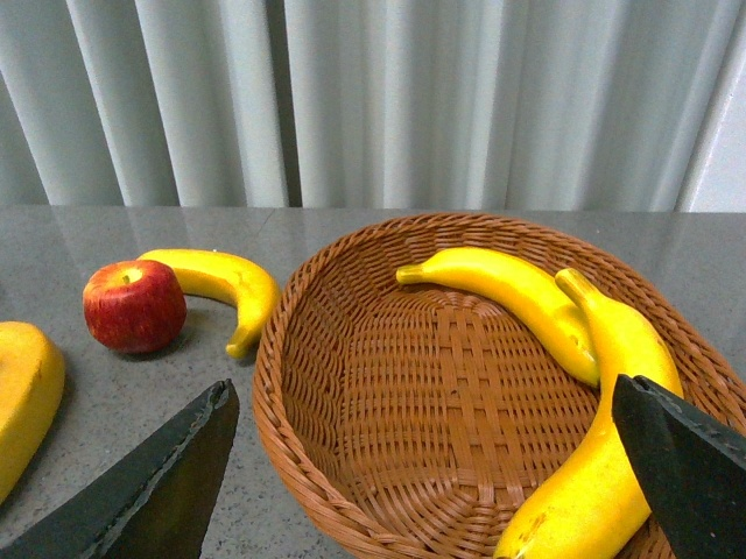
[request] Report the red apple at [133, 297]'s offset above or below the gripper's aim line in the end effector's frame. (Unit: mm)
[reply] 104 millimetres down
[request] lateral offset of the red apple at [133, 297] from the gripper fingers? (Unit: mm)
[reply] 181 millimetres to the left
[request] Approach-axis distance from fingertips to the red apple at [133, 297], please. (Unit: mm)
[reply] 206 millimetres
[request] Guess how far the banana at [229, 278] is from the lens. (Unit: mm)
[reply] 393 millimetres
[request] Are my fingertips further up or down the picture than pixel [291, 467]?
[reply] up
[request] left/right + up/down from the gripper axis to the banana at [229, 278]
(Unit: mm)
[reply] 132 millimetres to the left; 122 millimetres down
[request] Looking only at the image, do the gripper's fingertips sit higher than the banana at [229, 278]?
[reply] no
